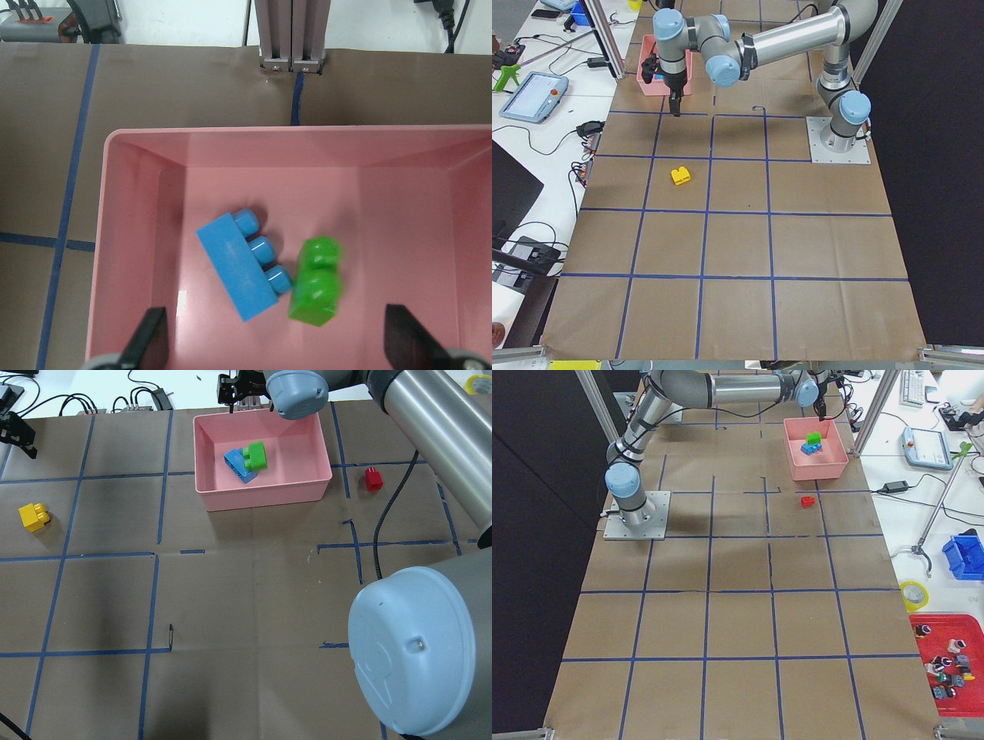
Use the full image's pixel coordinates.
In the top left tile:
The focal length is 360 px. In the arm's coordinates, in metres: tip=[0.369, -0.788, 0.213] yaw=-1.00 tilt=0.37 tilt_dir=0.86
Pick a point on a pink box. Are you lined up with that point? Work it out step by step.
Pink box: at (130, 247)
Where the gripper would land: (283, 291)
Gap right in the picture: about -0.140 m
Gap up in the picture: about 0.043 m
Picture right, in the arm's axes = (cos(yaw), sin(yaw)) = (cos(-1.00), sin(-1.00)) = (0.540, -0.841)
Picture up, in the arm's axes = (-sin(yaw), cos(yaw)) = (0.841, 0.540)
Move = gap right * picture right + gap up * picture up = -0.140 * (0.540, -0.841) + 0.043 * (0.841, 0.540) = (-0.039, 0.141) m
Target = tip + move = (0.369, -0.788) + (-0.039, 0.141) = (0.330, -0.647) m
Distance to move = sqrt((-0.039)^2 + 0.141^2) = 0.146 m
Lined up (within 0.02 m)? 0.146 >= 0.02, so no
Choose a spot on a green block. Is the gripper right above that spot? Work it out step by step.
Green block: at (314, 281)
Where the gripper would land: (283, 291)
Gap right in the picture: about 0.028 m
Gap up in the picture: about 0.010 m
Picture right, in the arm's axes = (cos(yaw), sin(yaw)) = (cos(-1.00), sin(-1.00)) = (0.540, -0.841)
Picture up, in the arm's axes = (-sin(yaw), cos(yaw)) = (0.841, 0.540)
Move = gap right * picture right + gap up * picture up = 0.028 * (0.540, -0.841) + 0.010 * (0.841, 0.540) = (0.024, -0.018) m
Target = tip + move = (0.369, -0.788) + (0.024, -0.018) = (0.393, -0.806) m
Distance to move = sqrt(0.024^2 + (-0.018)^2) = 0.030 m
Lined up (within 0.02 m)? 0.030 >= 0.02, so no
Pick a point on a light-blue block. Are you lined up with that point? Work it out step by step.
Light-blue block: at (241, 266)
Where the gripper would land: (283, 291)
Gap right in the picture: about -0.038 m
Gap up in the picture: about 0.023 m
Picture right, in the arm's axes = (cos(yaw), sin(yaw)) = (cos(-1.00), sin(-1.00)) = (0.540, -0.841)
Picture up, in the arm's axes = (-sin(yaw), cos(yaw)) = (0.841, 0.540)
Move = gap right * picture right + gap up * picture up = -0.038 * (0.540, -0.841) + 0.023 * (0.841, 0.540) = (-0.001, 0.044) m
Target = tip + move = (0.369, -0.788) + (-0.001, 0.044) = (0.368, -0.744) m
Distance to move = sqrt((-0.001)^2 + 0.044^2) = 0.044 m
Lined up (within 0.02 m)? 0.044 >= 0.02, so no
